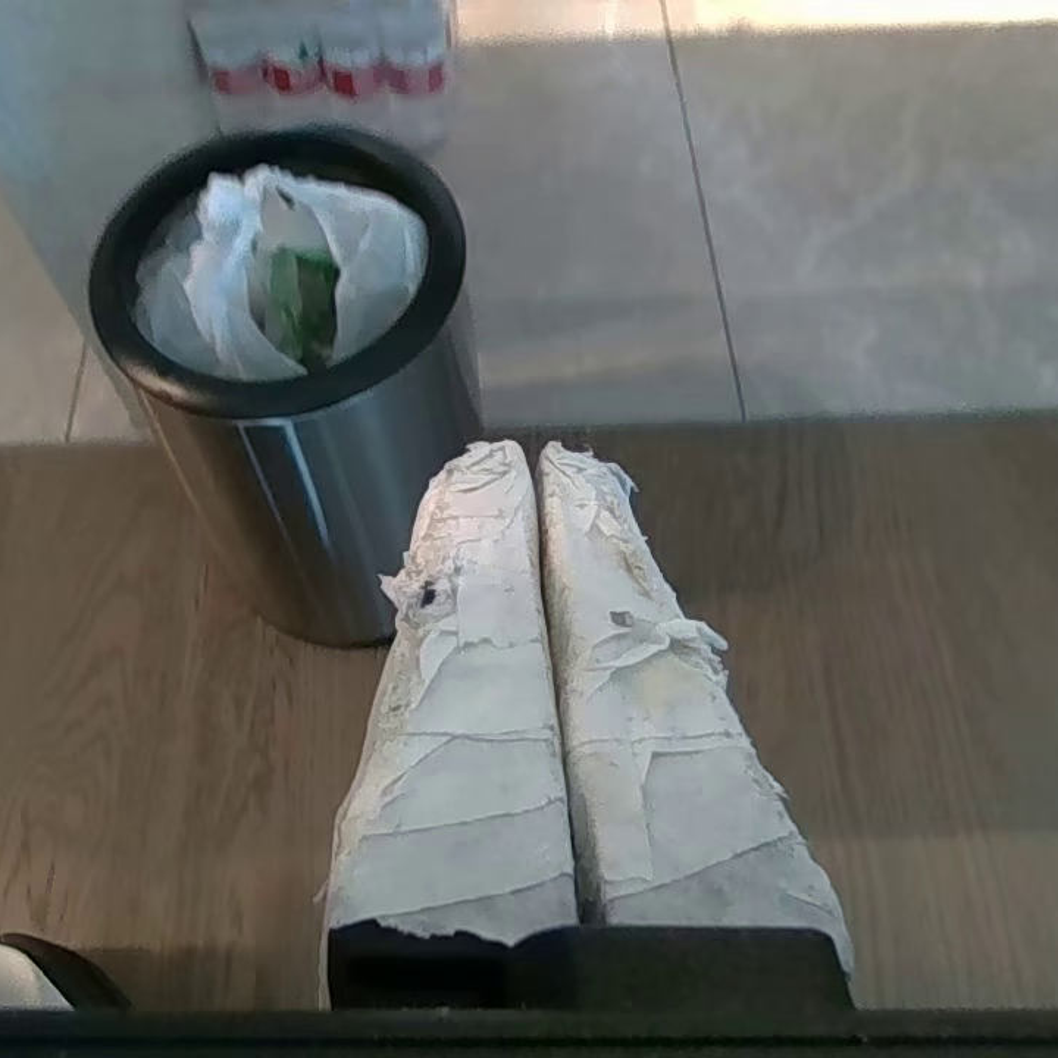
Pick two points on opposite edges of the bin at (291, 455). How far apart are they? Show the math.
True span ≈ 36.5 cm
Edge pixels: (266, 132), (306, 638)
Span in pixels = √((306 − 266)² + (638 − 132)²) = 508 px
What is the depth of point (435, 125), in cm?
101.1
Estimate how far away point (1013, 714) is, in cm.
73.0
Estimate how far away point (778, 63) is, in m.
1.079
